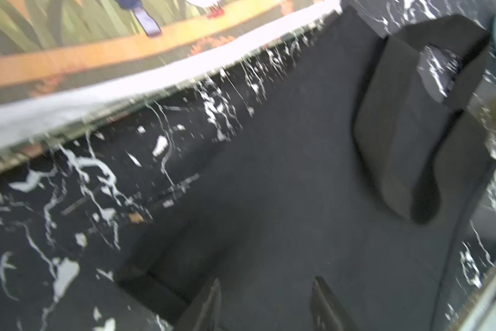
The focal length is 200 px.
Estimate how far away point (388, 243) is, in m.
0.204
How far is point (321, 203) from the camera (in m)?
0.186
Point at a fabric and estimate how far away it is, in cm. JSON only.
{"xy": [282, 216], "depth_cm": 17.6}
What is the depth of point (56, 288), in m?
0.128
